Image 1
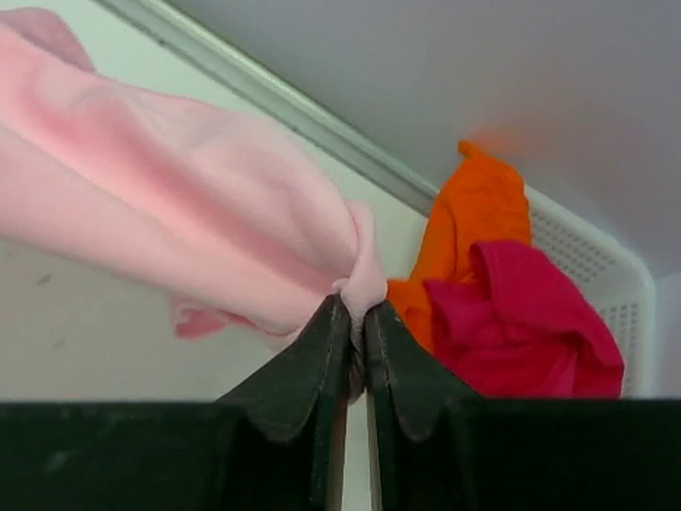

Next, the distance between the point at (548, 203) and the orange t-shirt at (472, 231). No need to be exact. 142 mm
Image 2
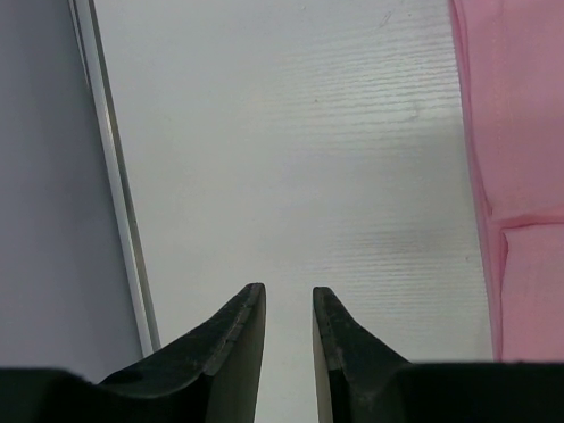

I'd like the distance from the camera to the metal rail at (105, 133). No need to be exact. 333 mm
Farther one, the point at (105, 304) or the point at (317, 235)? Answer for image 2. the point at (105, 304)
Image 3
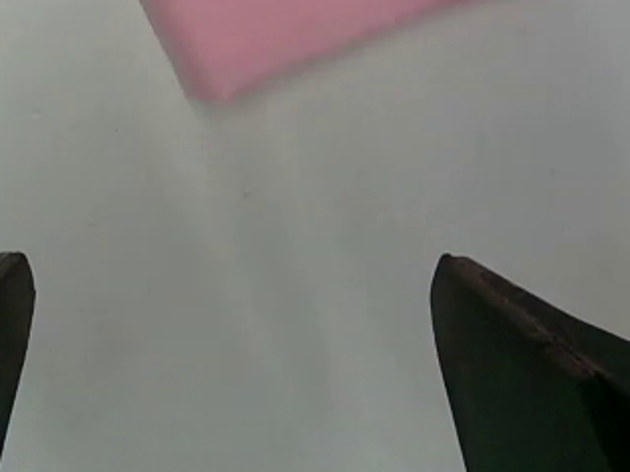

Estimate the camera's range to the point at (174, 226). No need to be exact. 343 mm
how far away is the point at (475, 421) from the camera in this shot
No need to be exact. 128 mm
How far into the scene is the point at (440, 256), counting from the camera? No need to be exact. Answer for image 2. 256 mm
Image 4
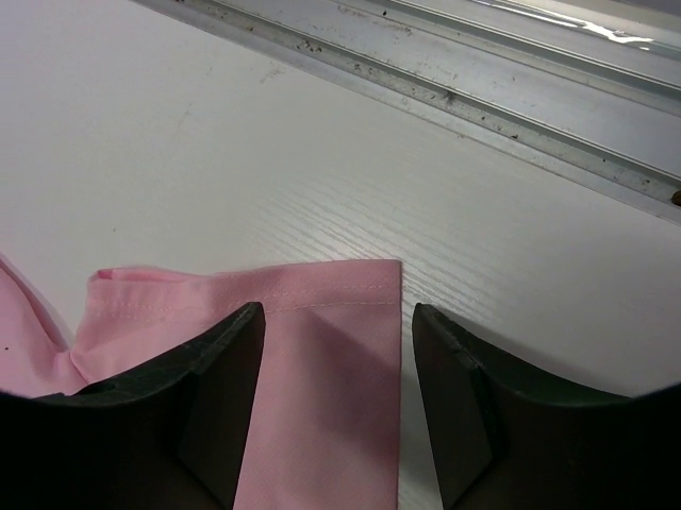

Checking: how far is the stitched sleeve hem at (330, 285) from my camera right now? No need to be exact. 166 mm
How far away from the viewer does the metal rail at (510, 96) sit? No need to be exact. 172 mm
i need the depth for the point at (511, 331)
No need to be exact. 140 mm
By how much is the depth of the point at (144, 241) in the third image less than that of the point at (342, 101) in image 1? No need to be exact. 355 mm
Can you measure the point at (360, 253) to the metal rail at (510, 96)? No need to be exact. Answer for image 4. 91 mm
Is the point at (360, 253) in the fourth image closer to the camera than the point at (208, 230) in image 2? yes
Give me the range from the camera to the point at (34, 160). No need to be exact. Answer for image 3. 320 mm
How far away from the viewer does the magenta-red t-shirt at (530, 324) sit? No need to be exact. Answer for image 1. 516 mm
